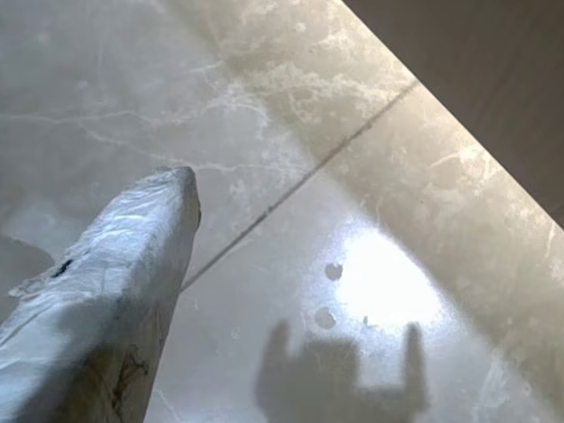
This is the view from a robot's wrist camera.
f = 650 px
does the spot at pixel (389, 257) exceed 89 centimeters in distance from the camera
Nope.
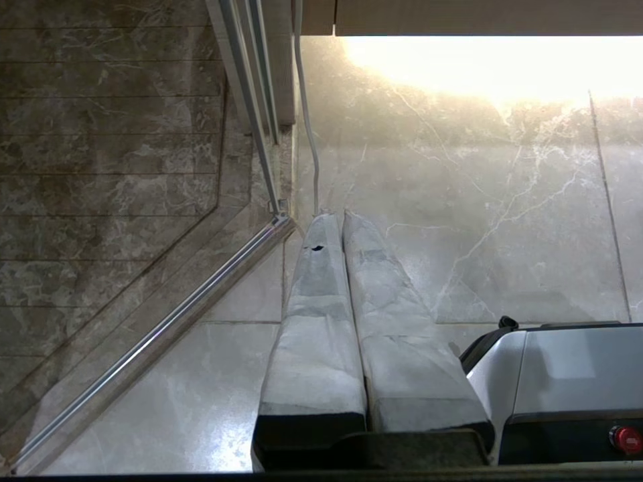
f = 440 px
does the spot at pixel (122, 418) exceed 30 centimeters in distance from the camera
Yep.
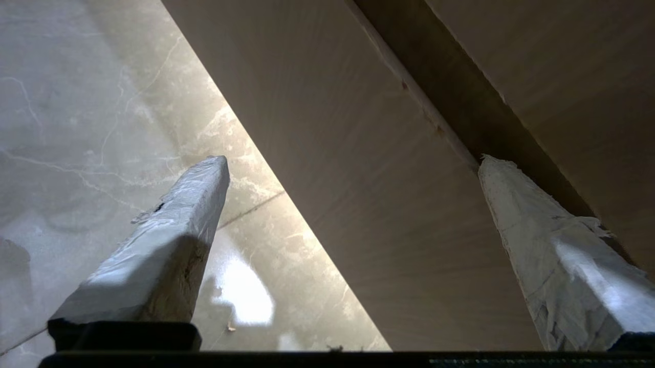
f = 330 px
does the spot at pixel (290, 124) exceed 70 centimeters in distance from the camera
Nope.
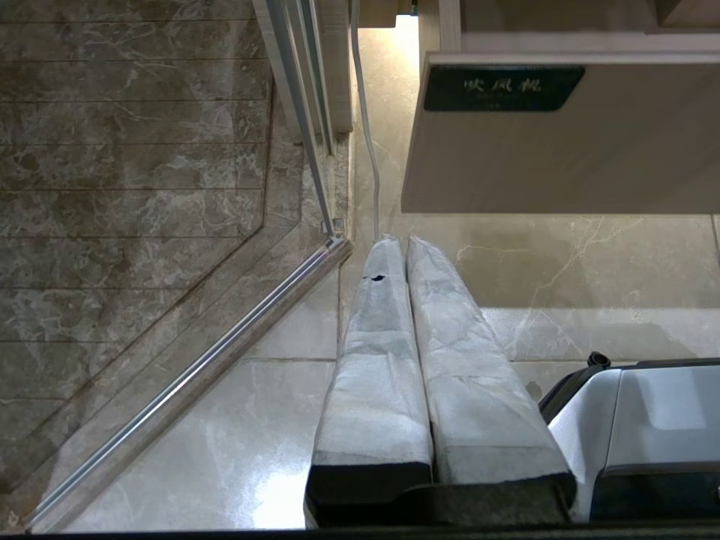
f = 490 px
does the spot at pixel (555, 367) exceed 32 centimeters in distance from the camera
Yep.
